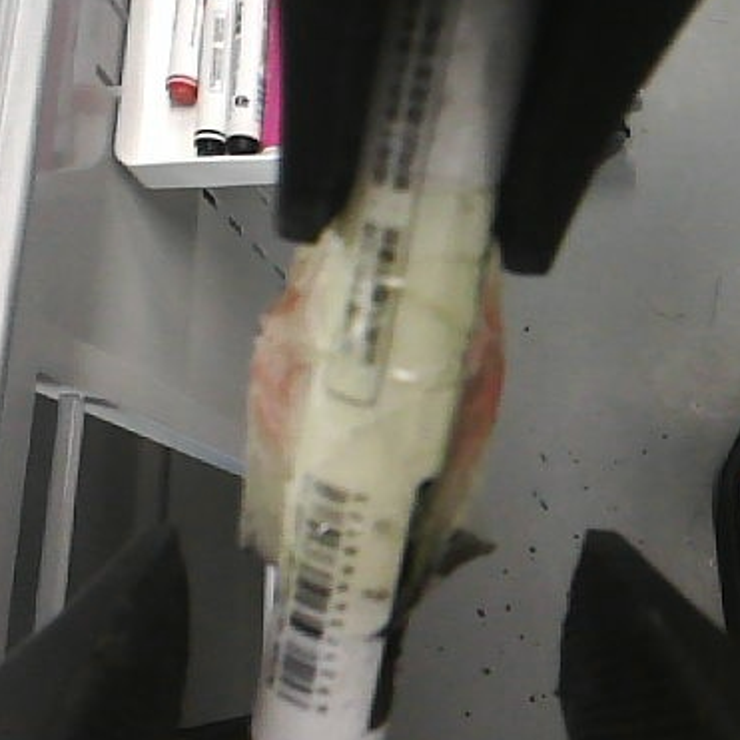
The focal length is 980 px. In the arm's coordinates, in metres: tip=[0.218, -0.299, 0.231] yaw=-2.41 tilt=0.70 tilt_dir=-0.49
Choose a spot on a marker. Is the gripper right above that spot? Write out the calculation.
Marker: pixel (184, 54)
Going straight down, the gripper lands at: (375, 599)
Error right in the picture ≈ -0.167 m
Error up in the picture ≈ 0.252 m
Picture right, in the arm's axes = (cos(yaw), sin(yaw)) = (cos(-2.41), sin(-2.41)) = (-0.744, -0.668)
Picture up, in the arm's axes = (-sin(yaw), cos(yaw)) = (0.668, -0.744)
Move = error right × picture right + error up × picture up = -0.167 × (-0.744, -0.668) + 0.252 × (0.668, -0.744) = (0.293, -0.076) m
New position = tip + move = (0.218, -0.299) + (0.293, -0.076) = (0.511, -0.375) m
Length of the move = √(0.293² + (-0.076)²) = 0.303 m
Lined up (within 0.02 m)? 0.303 ≥ 0.02, so no
